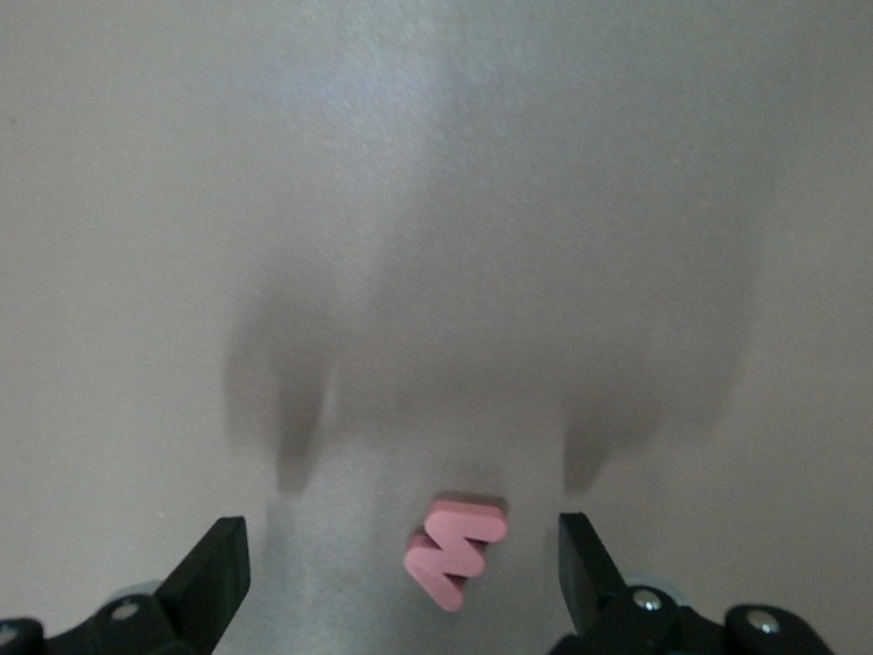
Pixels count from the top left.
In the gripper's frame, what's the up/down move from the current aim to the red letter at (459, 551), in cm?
Moving 1.2cm down aligns it.
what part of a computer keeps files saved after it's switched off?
the storage drive, like an ssd or hard disk
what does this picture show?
it shows a plain greyish surface with soft shadows on it, a pink zigzag letter-like piece near the bottom, and a black gripper finger on either side.
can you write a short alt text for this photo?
a small pink letter-shaped piece lies on a plain grey surface near two black gripper fingers.
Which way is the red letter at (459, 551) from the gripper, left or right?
Right for the red letter at (459, 551).
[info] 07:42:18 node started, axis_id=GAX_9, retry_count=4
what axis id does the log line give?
GAX_9
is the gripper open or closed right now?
it's open
